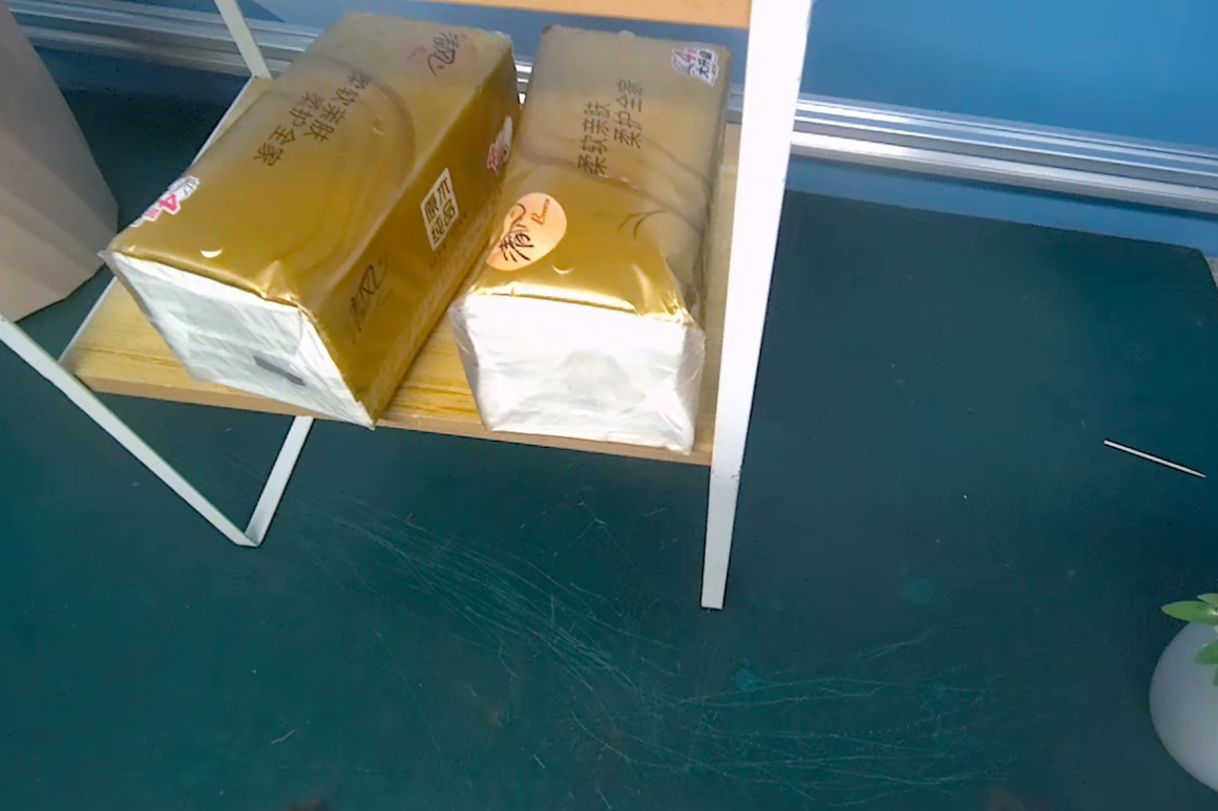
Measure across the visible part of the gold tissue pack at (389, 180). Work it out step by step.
Real size ≈ 18.3 cm
Edge pixels: (197, 378), (512, 54)
Apparent size = √((512 − 197)² + (378 − 54)²) = 452 px
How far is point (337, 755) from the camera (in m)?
0.379
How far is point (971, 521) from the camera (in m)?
0.457
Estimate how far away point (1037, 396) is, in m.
0.509
